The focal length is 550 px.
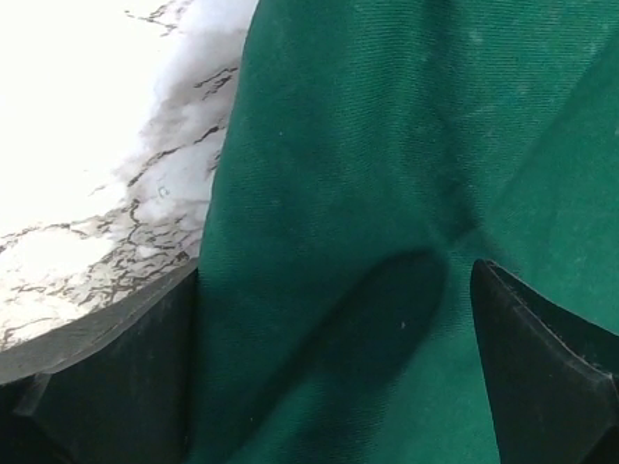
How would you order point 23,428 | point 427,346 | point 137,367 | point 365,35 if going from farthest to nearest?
point 427,346
point 365,35
point 137,367
point 23,428

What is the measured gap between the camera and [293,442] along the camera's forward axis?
0.522 ft

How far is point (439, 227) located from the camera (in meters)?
0.167

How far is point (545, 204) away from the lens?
0.646 feet

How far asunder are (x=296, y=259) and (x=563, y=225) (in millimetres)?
118

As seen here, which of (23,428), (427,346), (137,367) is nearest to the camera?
(23,428)

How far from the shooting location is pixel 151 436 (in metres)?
0.112

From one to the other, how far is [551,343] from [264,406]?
3.73 inches

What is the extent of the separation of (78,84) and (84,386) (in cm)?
12.2

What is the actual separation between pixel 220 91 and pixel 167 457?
0.118m

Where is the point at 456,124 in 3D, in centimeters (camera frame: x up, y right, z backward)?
(3.0, 4.1, -14.8)

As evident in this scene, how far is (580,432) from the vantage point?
72mm

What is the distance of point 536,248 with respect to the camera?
0.662ft

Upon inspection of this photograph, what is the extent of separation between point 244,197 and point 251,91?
28 millimetres

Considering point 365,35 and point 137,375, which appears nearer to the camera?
point 137,375

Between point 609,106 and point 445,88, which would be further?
point 609,106

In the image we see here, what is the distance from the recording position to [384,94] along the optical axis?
140mm

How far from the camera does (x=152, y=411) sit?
0.368ft

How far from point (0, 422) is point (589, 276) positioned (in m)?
0.210

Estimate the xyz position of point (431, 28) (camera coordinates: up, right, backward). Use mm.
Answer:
(53, 32, -137)

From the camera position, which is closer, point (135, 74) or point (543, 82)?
point (543, 82)

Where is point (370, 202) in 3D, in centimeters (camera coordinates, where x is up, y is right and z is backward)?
(0.8, 1.7, -14.9)

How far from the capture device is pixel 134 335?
4.06 inches
